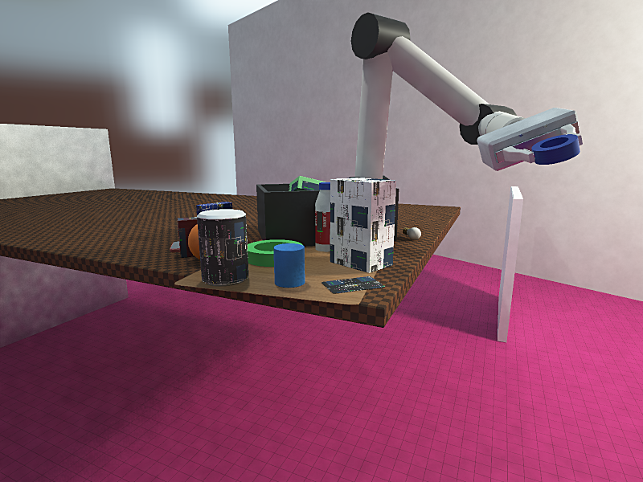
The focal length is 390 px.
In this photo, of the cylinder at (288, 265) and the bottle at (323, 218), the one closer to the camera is the cylinder.
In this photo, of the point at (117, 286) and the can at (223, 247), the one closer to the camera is the can at (223, 247).
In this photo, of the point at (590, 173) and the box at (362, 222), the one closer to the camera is the box at (362, 222).
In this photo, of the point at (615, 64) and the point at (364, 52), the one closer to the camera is the point at (364, 52).
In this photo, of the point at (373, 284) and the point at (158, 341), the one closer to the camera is the point at (373, 284).
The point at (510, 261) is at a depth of 169.4 centimetres.
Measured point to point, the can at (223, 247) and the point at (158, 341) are 143.7 centimetres apart.
